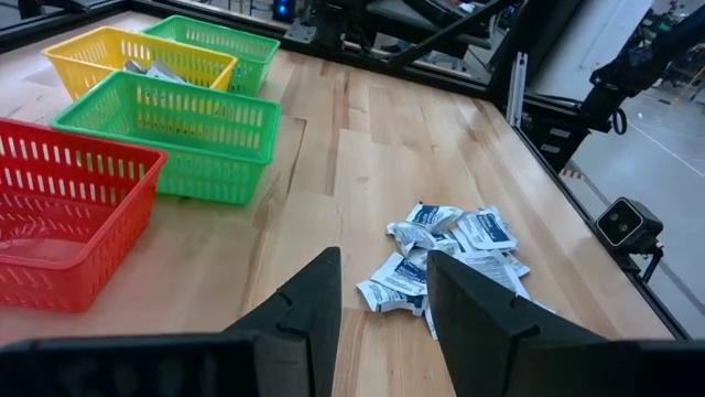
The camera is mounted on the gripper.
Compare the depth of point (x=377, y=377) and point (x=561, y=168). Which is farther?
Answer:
Point (x=561, y=168)
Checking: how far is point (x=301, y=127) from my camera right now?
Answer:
Around 47.2 cm
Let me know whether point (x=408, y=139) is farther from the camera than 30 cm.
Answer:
Yes
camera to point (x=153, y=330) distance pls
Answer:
Around 22.0 cm
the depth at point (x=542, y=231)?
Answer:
Around 41.3 cm
